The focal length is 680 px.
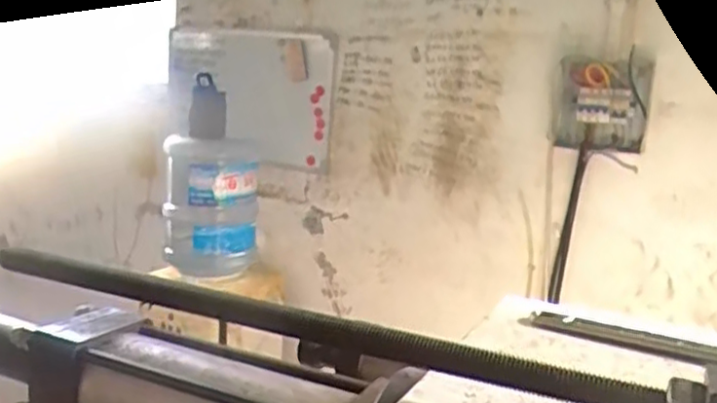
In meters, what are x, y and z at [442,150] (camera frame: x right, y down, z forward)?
(0.206, -0.125, 1.663)

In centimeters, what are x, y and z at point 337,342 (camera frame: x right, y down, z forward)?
(-1.6, 10.7, 51.5)

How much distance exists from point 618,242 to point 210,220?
92.2 cm

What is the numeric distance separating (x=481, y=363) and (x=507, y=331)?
7.27 inches

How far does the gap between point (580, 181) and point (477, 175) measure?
0.812 ft

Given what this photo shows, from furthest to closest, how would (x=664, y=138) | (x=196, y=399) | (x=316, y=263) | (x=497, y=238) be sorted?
(x=316, y=263)
(x=497, y=238)
(x=664, y=138)
(x=196, y=399)

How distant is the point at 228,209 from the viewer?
160.6 cm

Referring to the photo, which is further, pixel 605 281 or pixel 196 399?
pixel 605 281

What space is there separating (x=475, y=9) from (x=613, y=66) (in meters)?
0.35

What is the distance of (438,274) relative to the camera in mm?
1723

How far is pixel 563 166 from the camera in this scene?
153.1cm

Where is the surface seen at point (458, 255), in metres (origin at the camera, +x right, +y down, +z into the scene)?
(0.248, 0.134, 1.689)

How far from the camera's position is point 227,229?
1620mm

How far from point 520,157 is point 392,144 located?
1.012 feet

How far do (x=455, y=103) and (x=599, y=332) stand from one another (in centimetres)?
108.2

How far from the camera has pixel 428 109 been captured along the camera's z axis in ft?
5.29

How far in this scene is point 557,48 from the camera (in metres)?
1.52

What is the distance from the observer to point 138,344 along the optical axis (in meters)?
0.65

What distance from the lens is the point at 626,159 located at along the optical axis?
149.1cm

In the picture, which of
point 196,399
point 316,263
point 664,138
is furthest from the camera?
point 316,263

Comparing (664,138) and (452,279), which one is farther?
(452,279)

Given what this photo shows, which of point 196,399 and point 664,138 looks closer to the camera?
point 196,399

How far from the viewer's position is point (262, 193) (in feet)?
5.69
